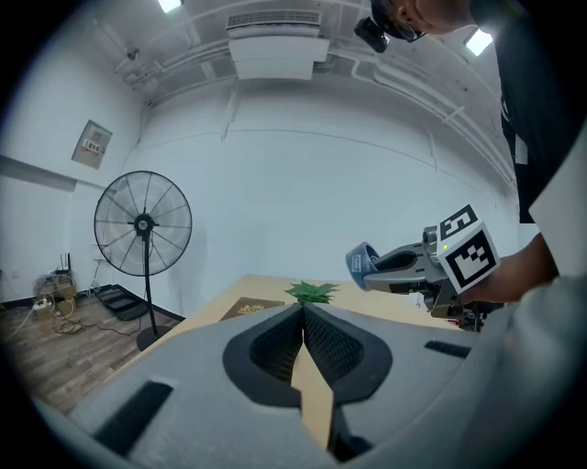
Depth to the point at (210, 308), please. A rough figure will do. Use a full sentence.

Looking through the camera, the point at (210, 308) is about 46 cm away.

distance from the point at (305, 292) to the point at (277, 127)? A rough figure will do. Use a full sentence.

Taking depth into account, the point at (305, 292) and the point at (277, 127) are 152 cm apart.

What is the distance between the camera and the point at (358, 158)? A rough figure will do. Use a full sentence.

The distance between the lens and the point at (358, 158) is 121 cm.

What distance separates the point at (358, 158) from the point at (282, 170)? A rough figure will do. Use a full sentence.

The point at (358, 158) and the point at (282, 170) are 76 cm apart.

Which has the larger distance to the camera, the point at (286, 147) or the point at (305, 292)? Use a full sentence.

When the point at (286, 147) and the point at (305, 292) are compared by camera distance, the farther is the point at (286, 147).

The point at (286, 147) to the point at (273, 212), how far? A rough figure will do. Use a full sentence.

From the point at (286, 147) to the point at (273, 212) it is 66 cm.

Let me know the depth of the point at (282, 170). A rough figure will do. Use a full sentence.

The camera's distance to the point at (282, 170) comes out to 119 cm.

